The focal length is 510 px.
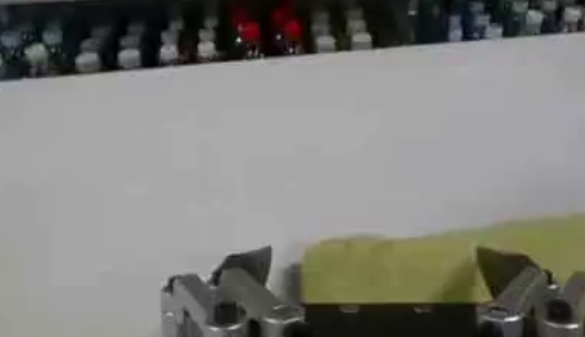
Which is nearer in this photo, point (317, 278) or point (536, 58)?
point (317, 278)

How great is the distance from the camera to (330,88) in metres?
0.36

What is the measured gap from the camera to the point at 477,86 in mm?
356

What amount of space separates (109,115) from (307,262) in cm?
19.1

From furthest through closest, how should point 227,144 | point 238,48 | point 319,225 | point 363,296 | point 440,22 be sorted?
point 238,48
point 440,22
point 227,144
point 319,225
point 363,296

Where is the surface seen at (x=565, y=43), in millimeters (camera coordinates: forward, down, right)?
(405, -107, 235)

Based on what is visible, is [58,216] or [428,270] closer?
[428,270]

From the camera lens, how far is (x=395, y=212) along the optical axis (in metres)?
0.26

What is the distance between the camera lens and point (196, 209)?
274 mm

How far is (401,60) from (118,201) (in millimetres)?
236

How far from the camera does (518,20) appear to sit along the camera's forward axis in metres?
0.96

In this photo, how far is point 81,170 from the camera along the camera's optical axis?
12.05 inches

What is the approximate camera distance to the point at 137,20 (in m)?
1.06

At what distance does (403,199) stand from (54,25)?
95.7cm

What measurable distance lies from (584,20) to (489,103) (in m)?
0.81

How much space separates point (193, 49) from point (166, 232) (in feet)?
2.46

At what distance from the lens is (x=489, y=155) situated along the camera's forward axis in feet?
0.96

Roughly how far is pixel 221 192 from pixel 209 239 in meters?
0.04

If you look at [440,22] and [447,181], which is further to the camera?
[440,22]

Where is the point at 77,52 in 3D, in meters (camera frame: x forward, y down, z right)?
(0.971, -0.216, -0.397)

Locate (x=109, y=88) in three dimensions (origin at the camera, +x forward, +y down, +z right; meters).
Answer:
(0.385, -0.060, -0.134)

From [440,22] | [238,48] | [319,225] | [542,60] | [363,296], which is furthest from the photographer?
[238,48]

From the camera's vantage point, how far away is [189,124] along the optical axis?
33.9 centimetres
